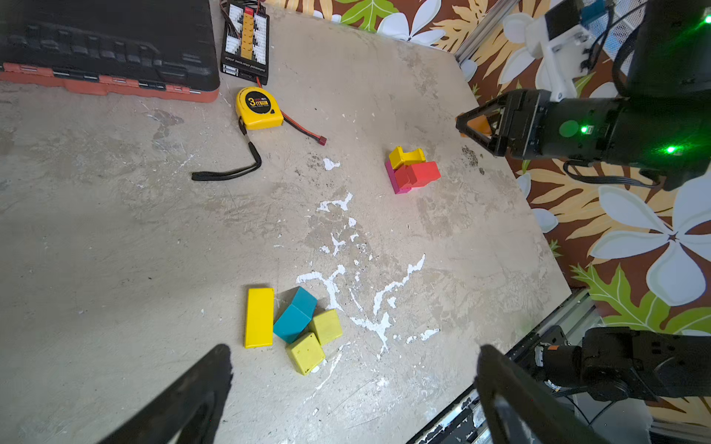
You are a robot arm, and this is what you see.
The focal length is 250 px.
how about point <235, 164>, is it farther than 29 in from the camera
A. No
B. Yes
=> A.
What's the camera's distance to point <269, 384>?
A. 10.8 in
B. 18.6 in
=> A.
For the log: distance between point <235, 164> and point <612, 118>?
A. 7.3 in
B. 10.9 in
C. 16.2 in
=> C.
